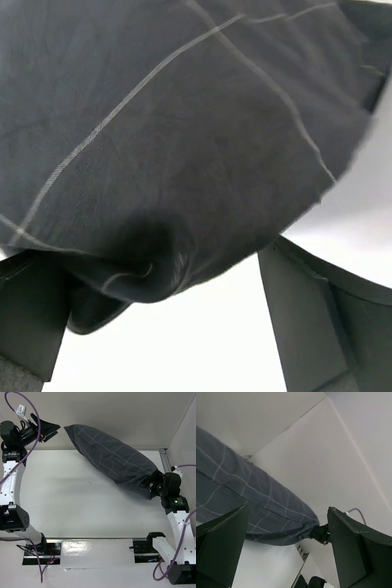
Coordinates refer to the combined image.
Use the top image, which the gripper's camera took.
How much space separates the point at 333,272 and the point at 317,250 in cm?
24.6

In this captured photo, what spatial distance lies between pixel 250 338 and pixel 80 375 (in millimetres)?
258

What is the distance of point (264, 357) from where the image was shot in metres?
0.340

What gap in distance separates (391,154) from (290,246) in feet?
0.799

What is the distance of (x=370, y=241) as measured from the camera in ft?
1.005

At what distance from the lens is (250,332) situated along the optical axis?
348 mm

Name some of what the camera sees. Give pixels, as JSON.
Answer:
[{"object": "pillowcase", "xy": [159, 164]}]

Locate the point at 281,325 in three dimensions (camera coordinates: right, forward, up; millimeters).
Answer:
(31, 118, -47)

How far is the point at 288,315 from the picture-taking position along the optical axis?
11.1 centimetres

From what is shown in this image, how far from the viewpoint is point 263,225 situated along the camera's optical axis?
14.2 cm

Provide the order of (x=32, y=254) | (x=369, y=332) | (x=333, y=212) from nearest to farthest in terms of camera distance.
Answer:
(x=369, y=332) → (x=32, y=254) → (x=333, y=212)

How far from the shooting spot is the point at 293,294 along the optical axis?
0.345 feet

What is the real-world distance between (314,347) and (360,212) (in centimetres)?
25.6

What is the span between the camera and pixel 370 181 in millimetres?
309

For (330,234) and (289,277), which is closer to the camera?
(289,277)

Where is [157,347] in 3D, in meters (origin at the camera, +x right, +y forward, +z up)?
(-0.048, 0.392, -0.187)

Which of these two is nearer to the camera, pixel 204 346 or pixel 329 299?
pixel 329 299

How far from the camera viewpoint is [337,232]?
0.318 m
